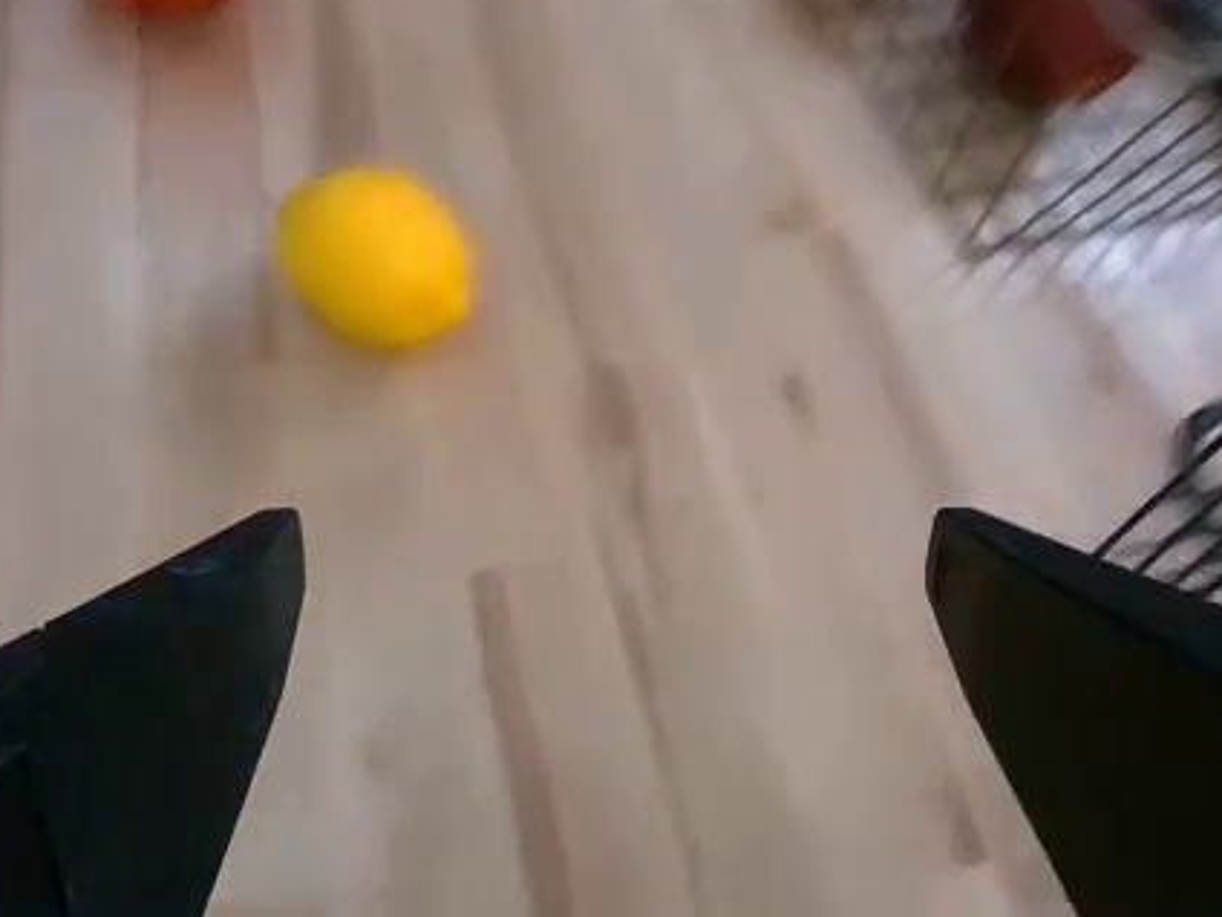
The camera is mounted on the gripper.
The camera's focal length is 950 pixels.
To look directly at the yellow lemon, should a person facing the camera head-on turn left or right?
Answer: right
Compared with panning right, does panning the camera left carry less or more chance of the yellow lemon blocking the middle of the view?
Answer: more
